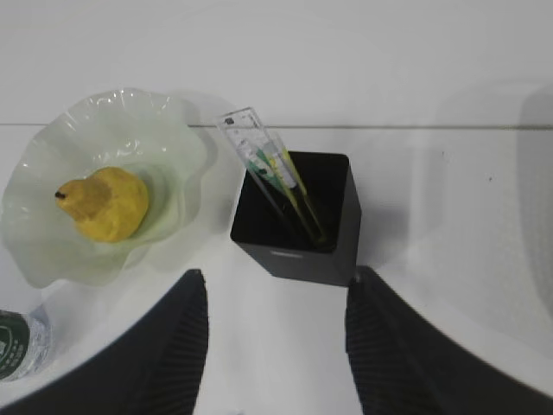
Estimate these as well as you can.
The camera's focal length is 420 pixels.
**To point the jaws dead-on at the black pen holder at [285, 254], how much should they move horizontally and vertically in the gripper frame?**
11 mm right, 87 mm down

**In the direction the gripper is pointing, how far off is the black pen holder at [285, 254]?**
147 mm

